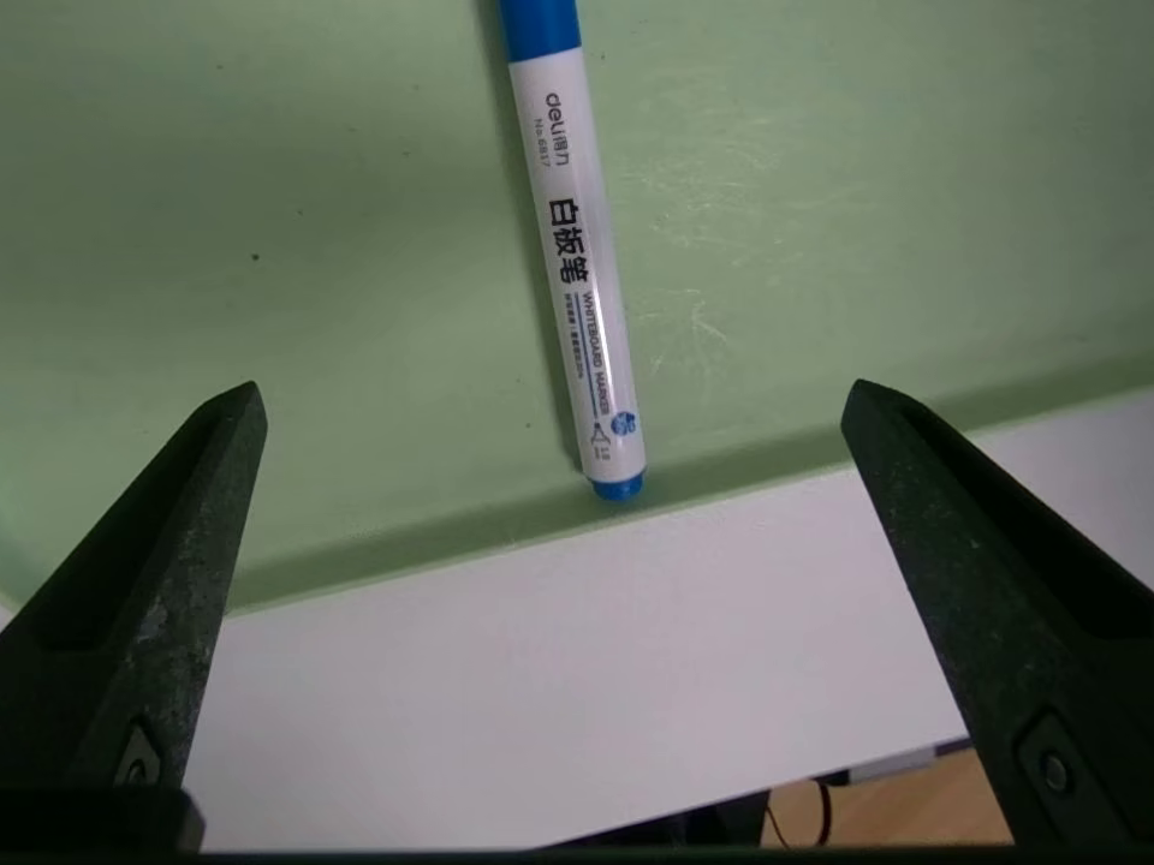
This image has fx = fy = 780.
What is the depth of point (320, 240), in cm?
17.6
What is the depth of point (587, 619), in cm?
23.5
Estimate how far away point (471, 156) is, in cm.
17.2
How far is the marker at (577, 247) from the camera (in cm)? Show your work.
Physical size: about 1.5 cm
Endpoints: (544, 253), (612, 242)
Apparent size = sqrt((612 - 544)^2 + (253 - 242)^2) = 69 px
Distance from the camera = focal length * physical size / apparent size = 780 * 1.5 / 69 = 17.0 cm
